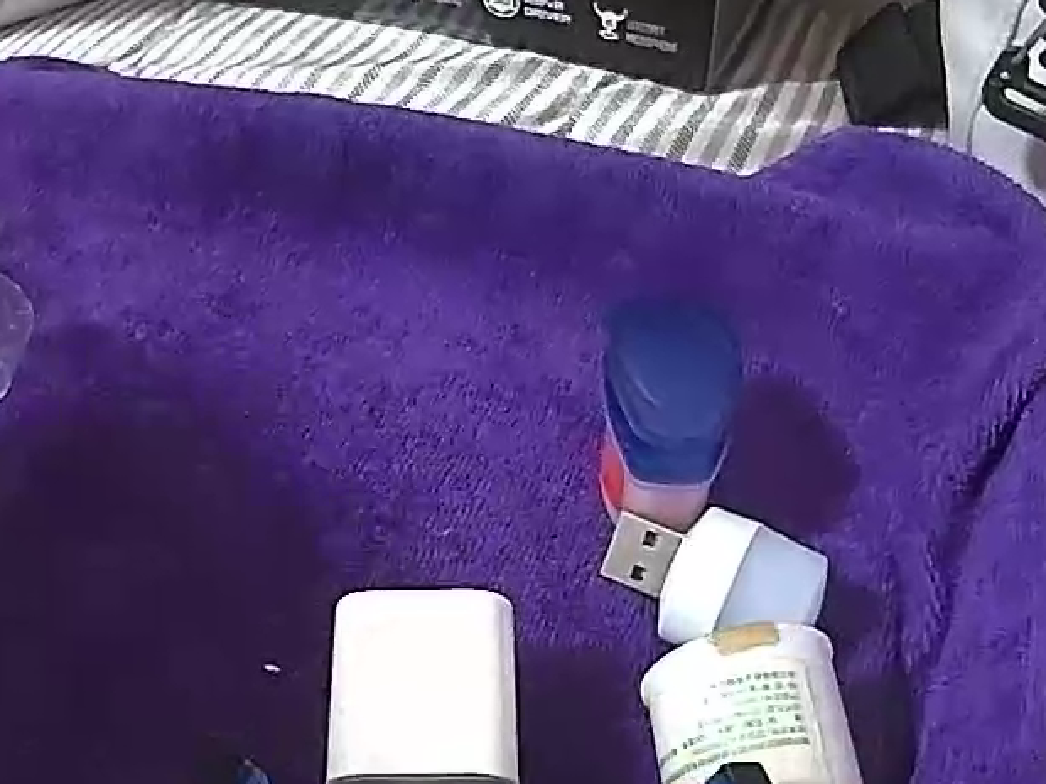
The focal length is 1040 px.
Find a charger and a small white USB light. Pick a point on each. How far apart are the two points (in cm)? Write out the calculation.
Charger: at (422, 703), depth ≈ 13.8 cm
Small white USB light: at (719, 570), depth ≈ 15.3 cm
Gap in the image plane ≈ 4.7 cm
Depth gap = 15.3 - 13.8 = 1.5 cm
Total distance = √(gap in the image plane² + depth gap²) = √(4.7² + 1.5²) = 4.9 cm
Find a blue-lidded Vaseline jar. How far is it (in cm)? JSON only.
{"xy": [673, 412], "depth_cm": 15.9}
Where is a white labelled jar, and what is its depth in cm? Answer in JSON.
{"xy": [760, 722], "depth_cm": 13.4}
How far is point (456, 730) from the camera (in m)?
0.135
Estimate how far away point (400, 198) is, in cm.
21.5
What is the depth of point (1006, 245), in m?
0.173
